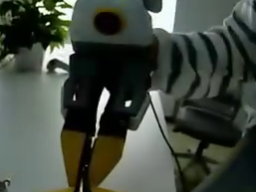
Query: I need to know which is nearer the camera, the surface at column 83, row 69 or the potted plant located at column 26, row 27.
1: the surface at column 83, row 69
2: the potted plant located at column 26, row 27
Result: 1
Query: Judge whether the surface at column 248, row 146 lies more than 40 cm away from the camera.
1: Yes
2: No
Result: 2
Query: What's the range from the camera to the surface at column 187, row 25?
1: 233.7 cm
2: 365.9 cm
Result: 1
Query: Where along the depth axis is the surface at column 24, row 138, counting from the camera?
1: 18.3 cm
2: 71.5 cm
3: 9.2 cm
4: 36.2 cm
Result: 4
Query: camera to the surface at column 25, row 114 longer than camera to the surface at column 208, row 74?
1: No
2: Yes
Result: 2
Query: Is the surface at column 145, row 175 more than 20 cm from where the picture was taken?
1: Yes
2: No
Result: 1
